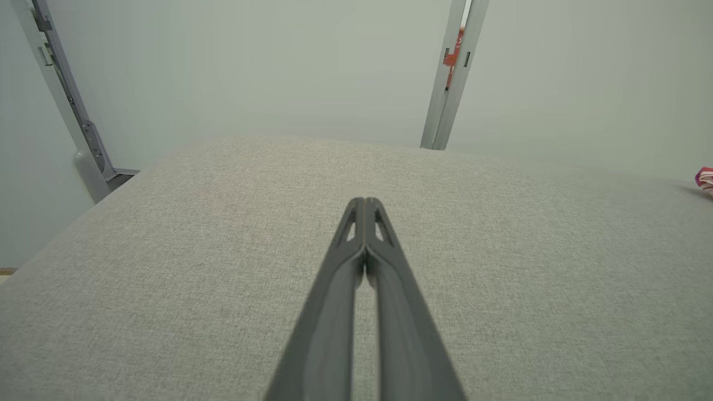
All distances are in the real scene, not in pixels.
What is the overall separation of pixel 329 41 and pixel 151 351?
0.67m

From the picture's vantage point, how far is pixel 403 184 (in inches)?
13.68

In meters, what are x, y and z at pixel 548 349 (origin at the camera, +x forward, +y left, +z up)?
(0.190, -0.139, -0.115)

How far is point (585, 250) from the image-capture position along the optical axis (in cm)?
26.9

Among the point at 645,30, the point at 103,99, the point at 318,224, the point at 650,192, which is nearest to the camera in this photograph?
the point at 318,224

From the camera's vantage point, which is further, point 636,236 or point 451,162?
point 451,162

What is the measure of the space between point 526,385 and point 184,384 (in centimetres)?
21.7

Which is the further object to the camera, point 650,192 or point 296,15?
point 296,15

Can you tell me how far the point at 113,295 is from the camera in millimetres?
198

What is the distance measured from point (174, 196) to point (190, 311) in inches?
6.37

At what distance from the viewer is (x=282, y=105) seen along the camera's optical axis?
2.417 feet

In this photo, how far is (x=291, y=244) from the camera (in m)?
0.25

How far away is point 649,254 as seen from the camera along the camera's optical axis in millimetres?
273

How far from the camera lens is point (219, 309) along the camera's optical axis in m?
0.20

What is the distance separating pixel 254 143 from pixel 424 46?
47.6cm

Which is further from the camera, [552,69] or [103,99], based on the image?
[103,99]

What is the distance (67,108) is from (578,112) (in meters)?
1.24

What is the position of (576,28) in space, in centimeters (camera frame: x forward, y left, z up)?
(60.8, -51.7, 38.3)

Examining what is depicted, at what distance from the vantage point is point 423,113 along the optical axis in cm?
73.6

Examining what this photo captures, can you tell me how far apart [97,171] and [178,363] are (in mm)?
718

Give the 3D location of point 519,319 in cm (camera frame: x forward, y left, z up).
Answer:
(20.6, -12.6, -10.0)

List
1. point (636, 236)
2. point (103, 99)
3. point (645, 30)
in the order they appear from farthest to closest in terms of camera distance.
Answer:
point (103, 99), point (645, 30), point (636, 236)

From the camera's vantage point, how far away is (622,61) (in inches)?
25.22
